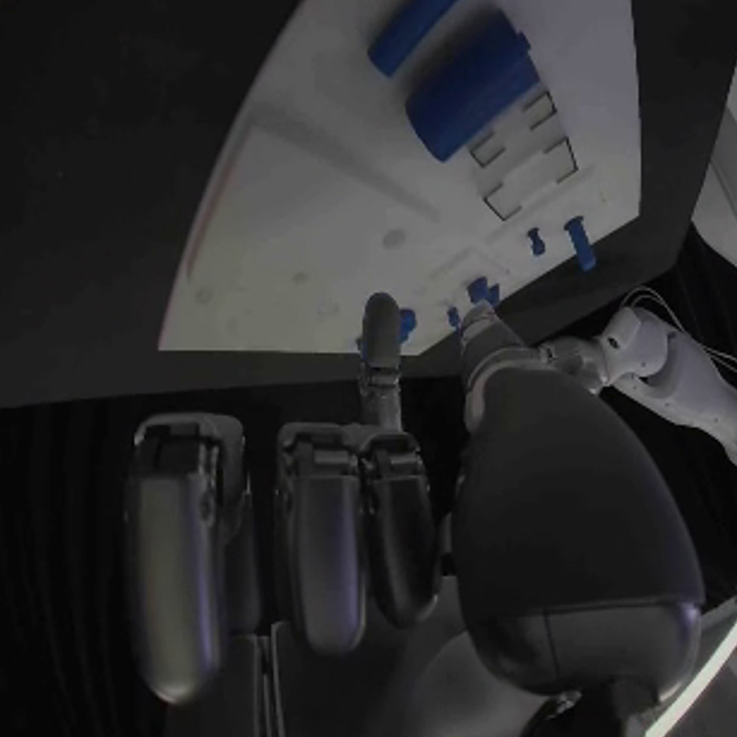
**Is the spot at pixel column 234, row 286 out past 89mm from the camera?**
Yes

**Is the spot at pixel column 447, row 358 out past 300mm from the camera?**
Yes

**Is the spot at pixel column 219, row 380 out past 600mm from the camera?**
No

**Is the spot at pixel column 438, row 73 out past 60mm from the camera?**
Yes

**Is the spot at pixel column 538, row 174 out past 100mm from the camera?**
Yes

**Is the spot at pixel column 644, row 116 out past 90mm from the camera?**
Yes

